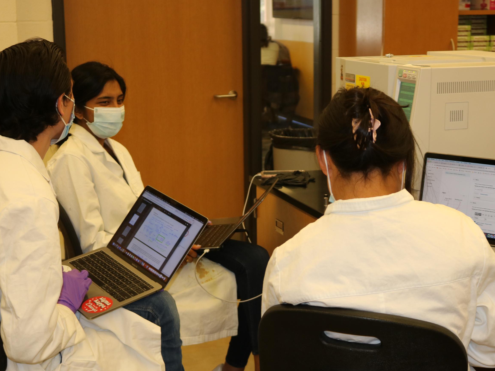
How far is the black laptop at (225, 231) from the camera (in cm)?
195.5
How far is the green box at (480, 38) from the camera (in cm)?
361.1
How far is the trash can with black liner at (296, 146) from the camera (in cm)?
314.1
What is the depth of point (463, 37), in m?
3.584
